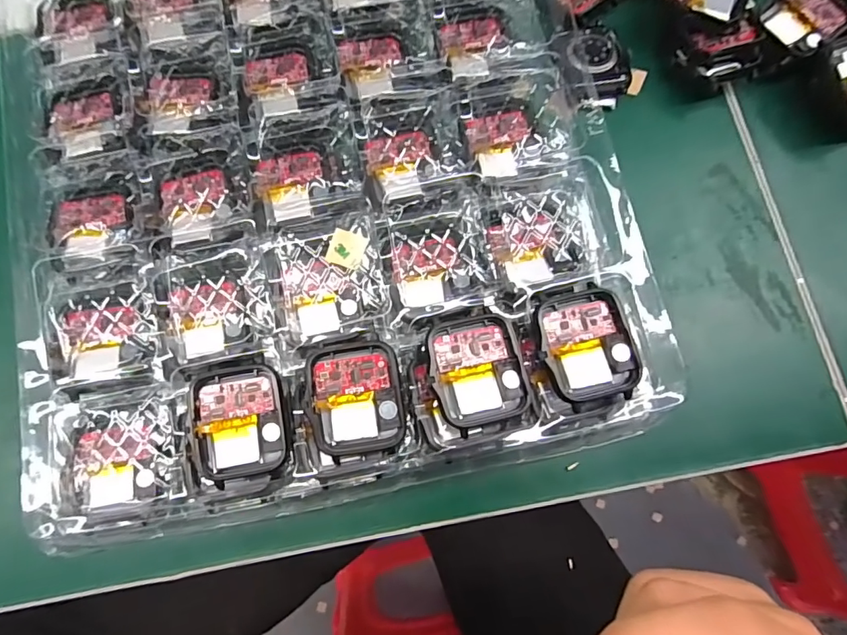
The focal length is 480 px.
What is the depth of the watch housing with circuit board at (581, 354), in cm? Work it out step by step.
Opposite edges: (565, 292), (605, 399)
Real size ≈ 4.6 cm
Apparent size = √((605 − 565)² + (399 − 292)²) = 114 px
Depth = focal length × real size ÷ apparent size = 480 × 4.6 ÷ 114 = 19.4 cm
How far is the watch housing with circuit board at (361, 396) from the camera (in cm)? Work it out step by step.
Opposite edges: (337, 345), (337, 465)
Real size ≈ 4.8 cm
Apparent size = 465 − 345 = 120 px
Depth = focal length × real size ÷ apparent size = 480 × 4.8 ÷ 120 = 19.2 cm
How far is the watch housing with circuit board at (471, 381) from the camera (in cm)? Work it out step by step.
Opposite edges: (460, 319), (489, 424)
Real size ≈ 4.5 cm
Apparent size = √((489 − 460)² + (424 − 319)²) = 109 px
Depth = focal length × real size ÷ apparent size = 480 × 4.5 ÷ 109 = 19.8 cm
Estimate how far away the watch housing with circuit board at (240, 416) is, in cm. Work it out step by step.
Opposite edges: (240, 369), (240, 478)
Real size ≈ 4.5 cm
Apparent size = 478 − 369 = 109 px
Depth = focal length × real size ÷ apparent size = 480 × 4.5 ÷ 109 = 19.8 cm
